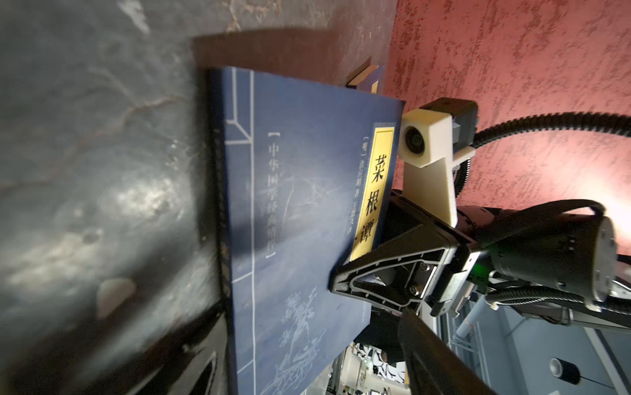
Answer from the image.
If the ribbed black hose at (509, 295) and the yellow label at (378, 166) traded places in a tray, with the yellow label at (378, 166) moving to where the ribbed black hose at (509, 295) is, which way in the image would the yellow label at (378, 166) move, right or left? right
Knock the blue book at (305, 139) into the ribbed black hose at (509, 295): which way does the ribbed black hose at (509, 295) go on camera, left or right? right
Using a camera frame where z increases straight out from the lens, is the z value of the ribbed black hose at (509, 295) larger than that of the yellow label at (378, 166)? yes
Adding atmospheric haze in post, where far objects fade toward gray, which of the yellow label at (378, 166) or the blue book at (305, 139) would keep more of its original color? the blue book
